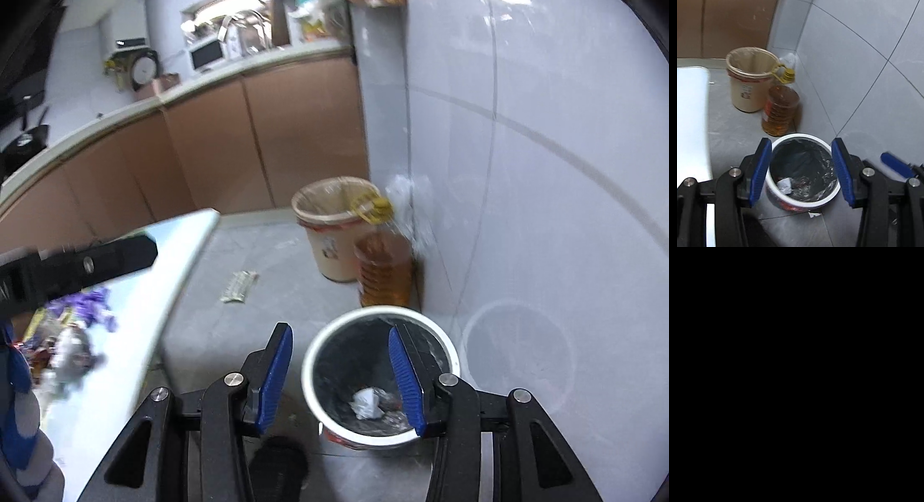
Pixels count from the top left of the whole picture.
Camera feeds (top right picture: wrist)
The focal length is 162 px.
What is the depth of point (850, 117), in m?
0.470
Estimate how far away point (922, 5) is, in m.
0.227
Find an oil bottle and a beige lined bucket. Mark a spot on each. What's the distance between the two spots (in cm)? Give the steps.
Oil bottle: pixel (780, 110), depth ≈ 69.3 cm
Beige lined bucket: pixel (748, 85), depth ≈ 71.3 cm
Offset across the image ≈ 18.8 cm
Depth offset = 71.3 − 69.3 = 2.0 cm
Straight-line distance = √(offset across the image² + depth offset²) = √(18.8² + 2.0²) = 18.9 cm
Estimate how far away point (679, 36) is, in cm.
77.0
